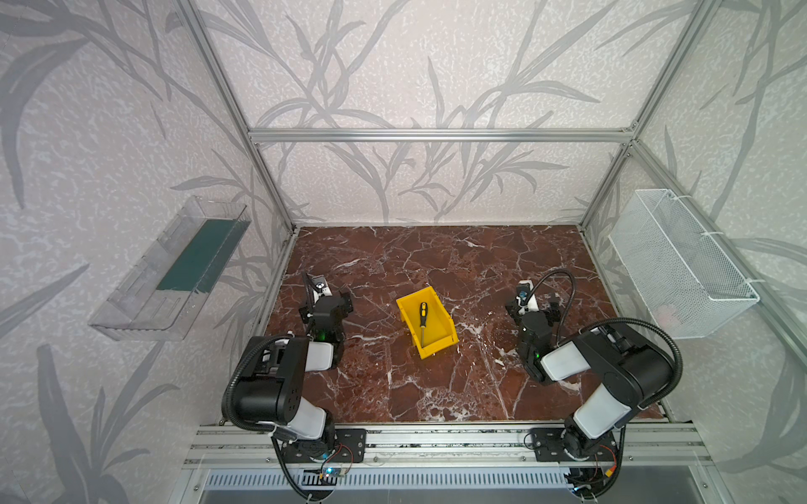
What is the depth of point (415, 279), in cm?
107.7
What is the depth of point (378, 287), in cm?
105.4
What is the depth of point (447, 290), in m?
1.047
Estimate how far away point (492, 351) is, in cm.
91.0
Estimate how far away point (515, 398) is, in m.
0.827
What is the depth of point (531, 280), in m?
0.816
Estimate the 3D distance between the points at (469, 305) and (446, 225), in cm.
38.0
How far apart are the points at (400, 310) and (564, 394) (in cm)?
50.2
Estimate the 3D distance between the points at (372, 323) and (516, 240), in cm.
62.4
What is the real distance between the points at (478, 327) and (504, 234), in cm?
42.5
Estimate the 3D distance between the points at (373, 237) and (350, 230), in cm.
10.0
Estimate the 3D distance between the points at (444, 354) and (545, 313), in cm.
30.8
